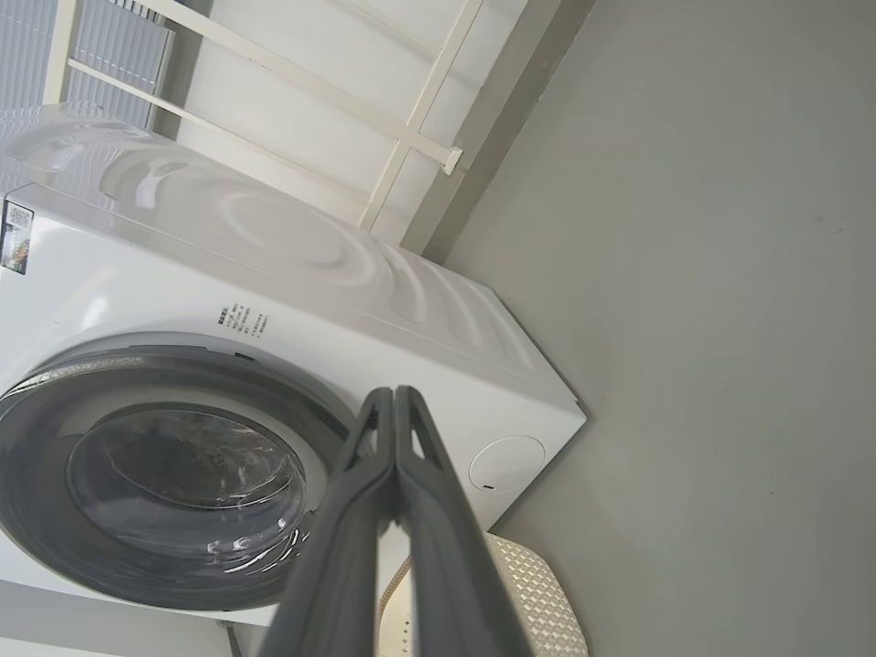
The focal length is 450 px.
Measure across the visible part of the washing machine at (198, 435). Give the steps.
Real span ≈ 59.3 cm
Edges: (171, 609), (241, 175)
Apparent span = √((241 - 171)² + (609 - 175)²) = 440 px
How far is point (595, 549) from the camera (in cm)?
51.5
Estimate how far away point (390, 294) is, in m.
0.55
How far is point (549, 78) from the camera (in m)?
1.02
